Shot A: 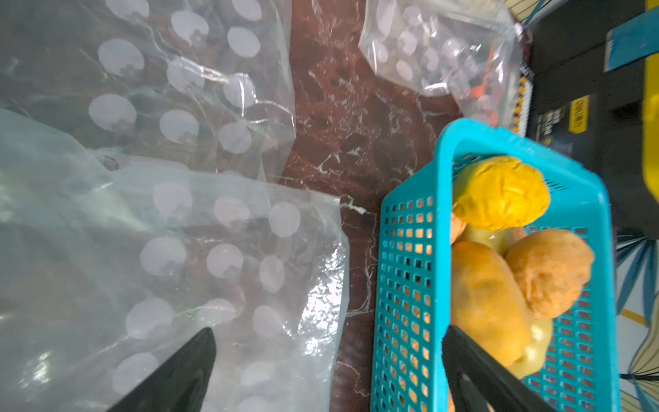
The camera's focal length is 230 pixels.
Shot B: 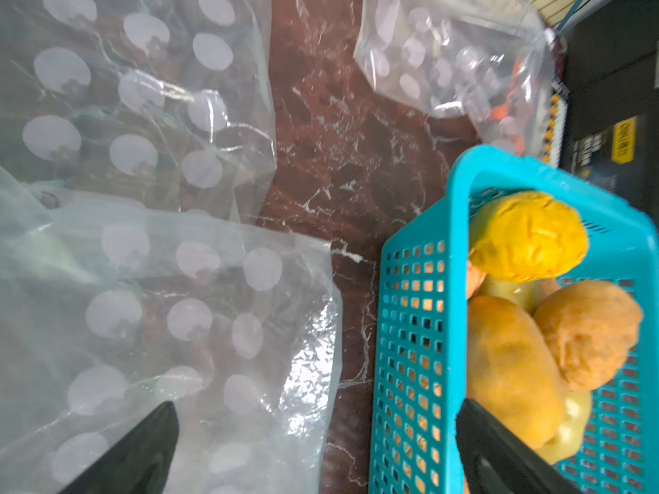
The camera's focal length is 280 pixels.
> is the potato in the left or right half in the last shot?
right
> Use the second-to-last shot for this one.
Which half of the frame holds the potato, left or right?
right
